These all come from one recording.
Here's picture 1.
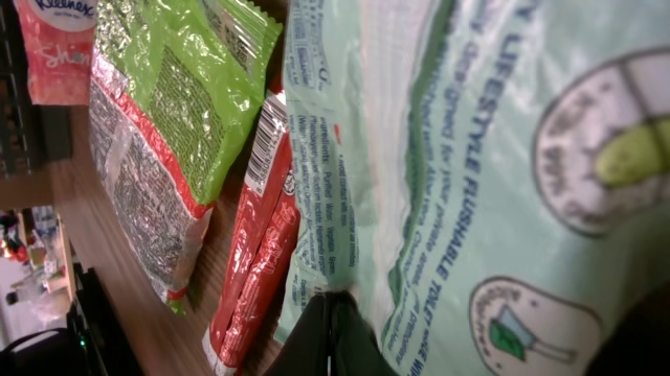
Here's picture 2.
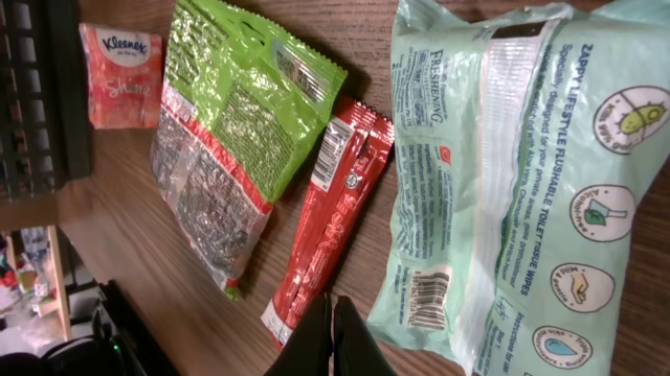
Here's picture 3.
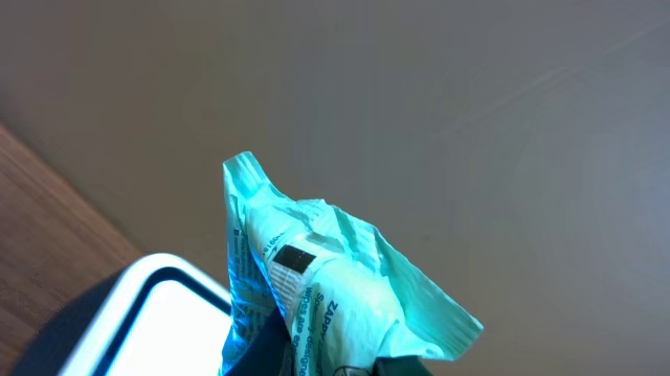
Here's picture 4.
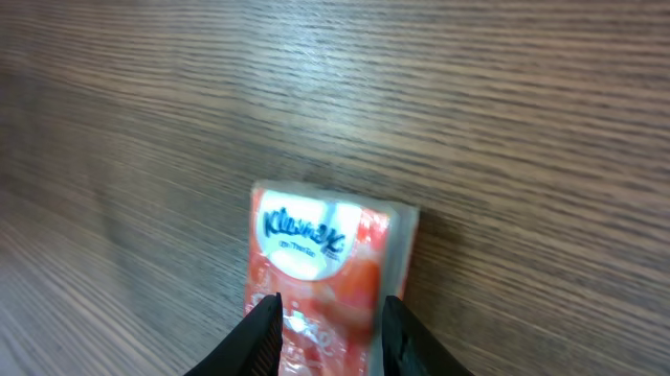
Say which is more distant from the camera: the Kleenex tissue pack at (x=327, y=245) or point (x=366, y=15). Point (x=366, y=15).
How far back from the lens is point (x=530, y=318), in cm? 10 centimeters.
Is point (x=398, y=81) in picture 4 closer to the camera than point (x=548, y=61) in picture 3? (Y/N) Y.
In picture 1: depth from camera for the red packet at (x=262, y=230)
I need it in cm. 12 centimeters.
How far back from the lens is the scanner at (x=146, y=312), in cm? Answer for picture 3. 15 centimeters.
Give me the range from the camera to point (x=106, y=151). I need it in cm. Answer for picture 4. 20 centimeters.
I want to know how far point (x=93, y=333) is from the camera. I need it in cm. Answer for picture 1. 38 centimeters.
